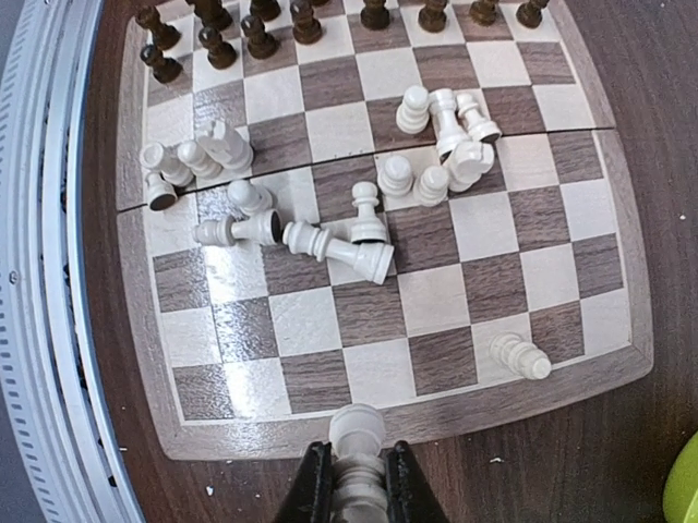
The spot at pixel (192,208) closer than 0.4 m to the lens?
Yes.
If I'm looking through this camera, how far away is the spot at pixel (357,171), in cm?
Approximately 17.2 cm.
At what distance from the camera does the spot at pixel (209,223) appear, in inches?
Approximately 6.4 in.
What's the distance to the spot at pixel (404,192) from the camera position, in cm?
Approximately 16.4 cm.
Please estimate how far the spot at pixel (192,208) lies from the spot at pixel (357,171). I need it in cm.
Approximately 8.5 cm.
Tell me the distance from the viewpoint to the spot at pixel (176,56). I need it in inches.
Approximately 7.1 in.
